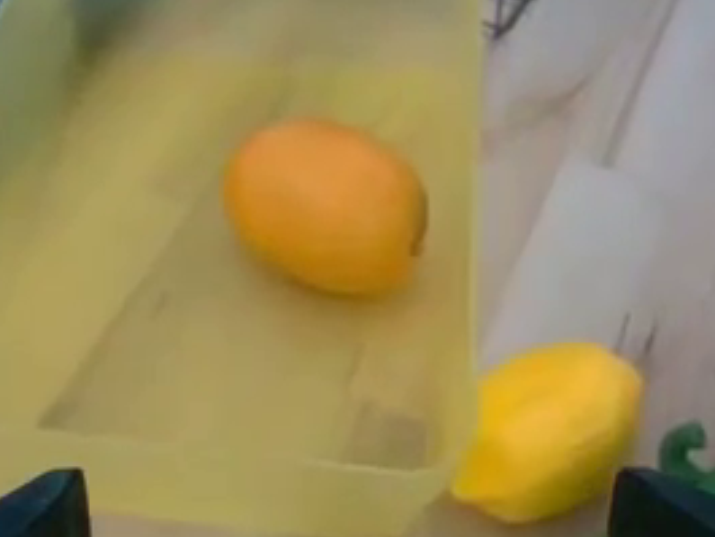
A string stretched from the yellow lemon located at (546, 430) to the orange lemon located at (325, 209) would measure 10.5 cm.
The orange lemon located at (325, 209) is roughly 7.4 cm across.
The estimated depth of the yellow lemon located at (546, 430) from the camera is 25.4 cm.
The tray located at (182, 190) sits 37.4 cm from the camera.
